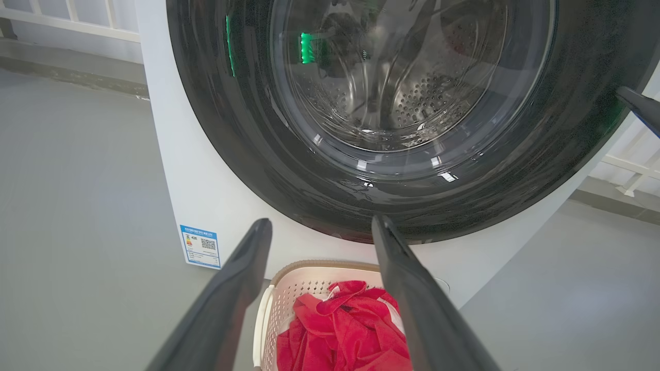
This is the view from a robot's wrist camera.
- Say the depth of the washing machine door near (412,201). I need it in meters.
- ~0.325 m
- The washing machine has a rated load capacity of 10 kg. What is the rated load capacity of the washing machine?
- 10 kg
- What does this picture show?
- A gripper points toward a front-loading washing machine with a basket of laundry on the grey floor in front of it.
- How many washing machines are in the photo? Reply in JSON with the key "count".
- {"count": 1}
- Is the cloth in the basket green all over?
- No, the cloth in the basket is mostly red.
- Hey, which is nearer the camera, the surface at (466,50) or the white railing near (72,21)?
- The surface at (466,50)
